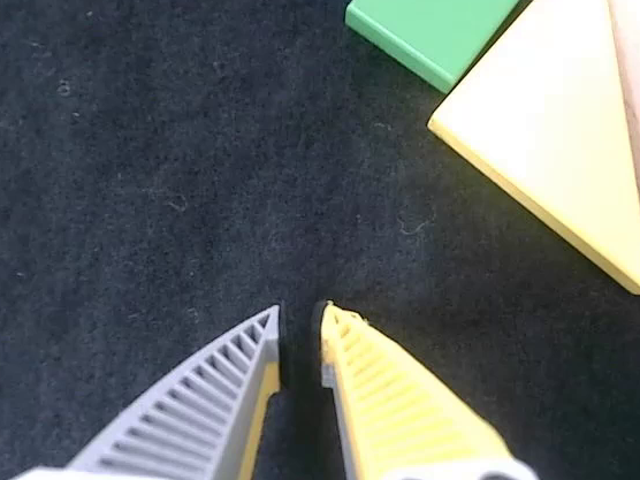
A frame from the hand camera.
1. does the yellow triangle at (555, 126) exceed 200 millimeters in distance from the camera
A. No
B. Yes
A.
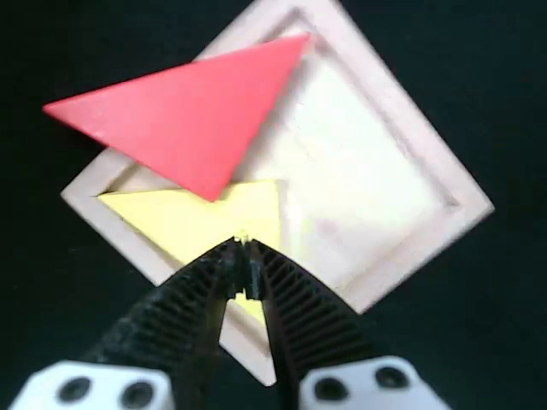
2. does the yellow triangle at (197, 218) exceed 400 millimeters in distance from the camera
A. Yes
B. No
B.
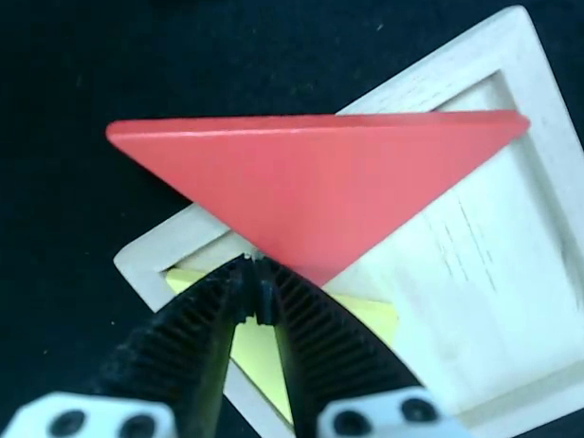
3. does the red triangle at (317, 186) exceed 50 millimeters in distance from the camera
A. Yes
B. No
A.
